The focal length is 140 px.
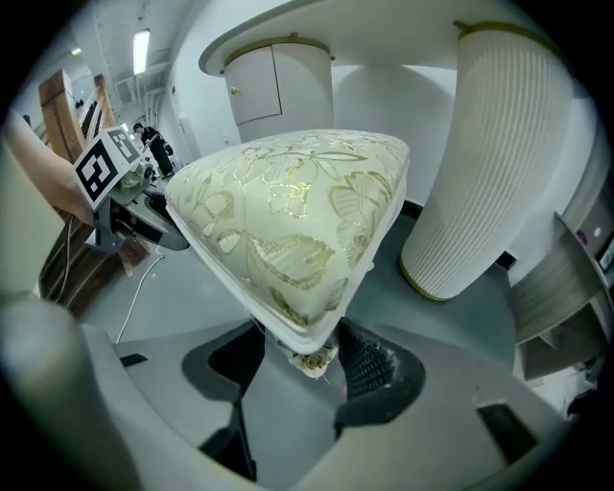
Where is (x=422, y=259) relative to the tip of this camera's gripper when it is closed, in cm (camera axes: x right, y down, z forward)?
(37.1, -1.2, 27.4)

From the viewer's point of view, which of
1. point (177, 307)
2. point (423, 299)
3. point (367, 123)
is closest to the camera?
point (423, 299)

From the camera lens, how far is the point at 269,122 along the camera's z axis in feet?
1.176

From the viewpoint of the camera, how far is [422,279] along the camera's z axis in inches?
15.40

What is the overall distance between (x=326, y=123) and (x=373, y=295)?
638 millimetres

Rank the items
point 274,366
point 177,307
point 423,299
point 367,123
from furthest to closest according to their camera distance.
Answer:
point 367,123
point 177,307
point 423,299
point 274,366

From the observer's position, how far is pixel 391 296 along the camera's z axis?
0.443m

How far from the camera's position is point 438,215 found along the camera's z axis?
30.0 centimetres

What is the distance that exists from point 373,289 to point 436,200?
343 mm

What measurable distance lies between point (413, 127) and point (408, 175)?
23.0 cm

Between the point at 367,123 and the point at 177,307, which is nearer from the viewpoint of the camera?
the point at 177,307

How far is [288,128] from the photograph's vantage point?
379mm

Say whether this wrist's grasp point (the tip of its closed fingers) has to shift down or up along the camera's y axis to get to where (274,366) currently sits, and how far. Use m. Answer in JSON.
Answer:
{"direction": "down", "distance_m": 0.290}

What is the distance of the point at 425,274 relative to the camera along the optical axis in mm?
377

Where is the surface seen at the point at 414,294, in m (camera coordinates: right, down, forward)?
(0.383, 0.172, 0.427)

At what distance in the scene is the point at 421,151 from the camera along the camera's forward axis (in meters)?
0.481

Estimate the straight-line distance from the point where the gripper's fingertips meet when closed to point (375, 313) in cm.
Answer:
42.1

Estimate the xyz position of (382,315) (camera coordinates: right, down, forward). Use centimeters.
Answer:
(24.3, 22.4, 40.7)

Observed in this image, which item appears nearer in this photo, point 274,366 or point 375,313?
point 274,366

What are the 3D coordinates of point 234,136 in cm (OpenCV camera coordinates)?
(-72.7, -111.3, 117.3)

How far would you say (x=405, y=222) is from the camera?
67.0 centimetres

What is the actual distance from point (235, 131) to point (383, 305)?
176.2 cm

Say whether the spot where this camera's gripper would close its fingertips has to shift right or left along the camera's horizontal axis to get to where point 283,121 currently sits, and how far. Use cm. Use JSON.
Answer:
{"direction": "left", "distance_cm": 6.3}

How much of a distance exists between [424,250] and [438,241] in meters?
0.063

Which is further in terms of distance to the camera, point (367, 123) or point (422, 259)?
point (367, 123)

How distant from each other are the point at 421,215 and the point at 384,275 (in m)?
0.252

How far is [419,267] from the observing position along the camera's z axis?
396 mm
